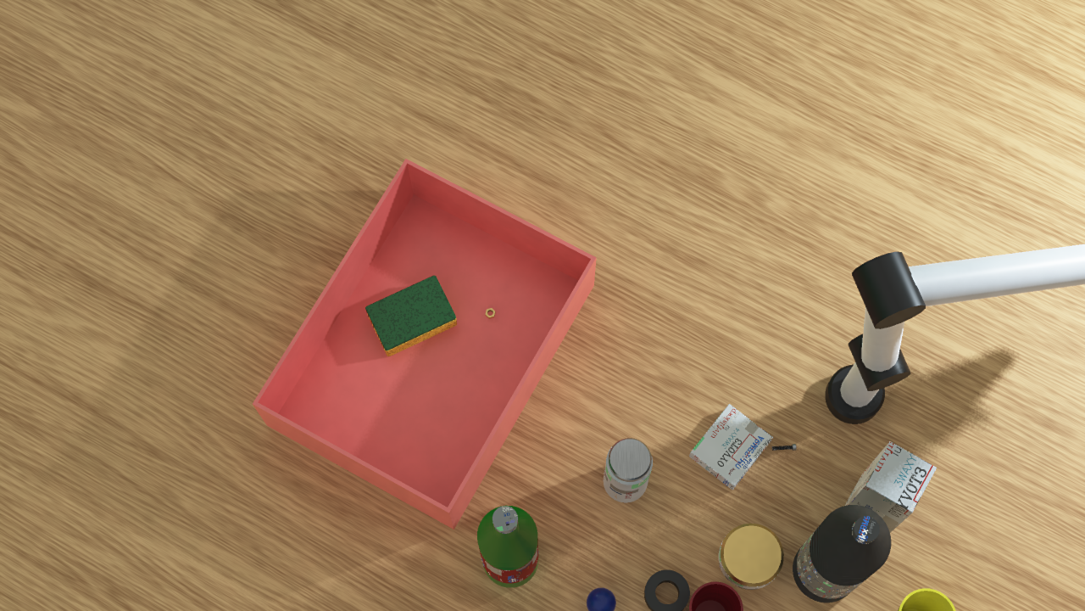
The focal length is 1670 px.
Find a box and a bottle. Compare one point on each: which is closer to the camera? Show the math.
Box: pixel (731, 446), depth: about 228.0 cm
Bottle: pixel (509, 546), depth: about 203.9 cm
Compare the depths: 203.9 < 228.0
Closer to the camera: bottle
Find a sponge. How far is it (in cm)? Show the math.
Position in the image: (411, 316)
Edges: (375, 332), (447, 299)
Size in the image = sqrt((447 - 375)^2 + (332 - 299)^2) = 79 px
True size: about 11.0 cm
Depth = focal length * true size / size in the image = 1670 * 11.0 / 79 = 232.5 cm
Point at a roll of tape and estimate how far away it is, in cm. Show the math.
Position in the image: (670, 579)
Edges: (644, 590), (689, 590)
Size in the image = 689 - 644 = 45 px
True size: about 6.0 cm
Depth = focal length * true size / size in the image = 1670 * 6.0 / 45 = 222.7 cm
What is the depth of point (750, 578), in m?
2.218
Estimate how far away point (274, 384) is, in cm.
223.7
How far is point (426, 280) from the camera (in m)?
2.343
